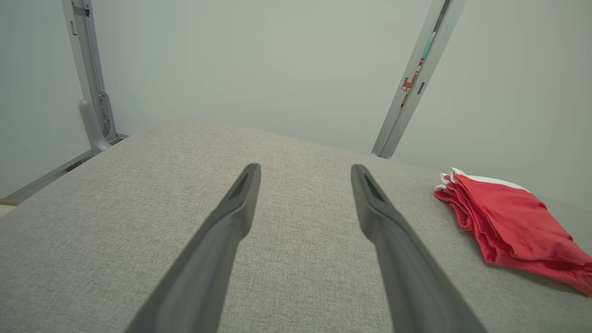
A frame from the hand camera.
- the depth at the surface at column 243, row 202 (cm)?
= 8.1
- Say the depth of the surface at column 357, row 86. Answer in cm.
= 68.7
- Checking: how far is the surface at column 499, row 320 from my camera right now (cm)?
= 20.2
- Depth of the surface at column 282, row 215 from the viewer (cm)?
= 26.5
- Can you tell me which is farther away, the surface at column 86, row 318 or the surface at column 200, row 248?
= surface at column 86, row 318
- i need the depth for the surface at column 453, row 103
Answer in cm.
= 67.5
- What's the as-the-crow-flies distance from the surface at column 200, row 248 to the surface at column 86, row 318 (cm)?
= 17.8
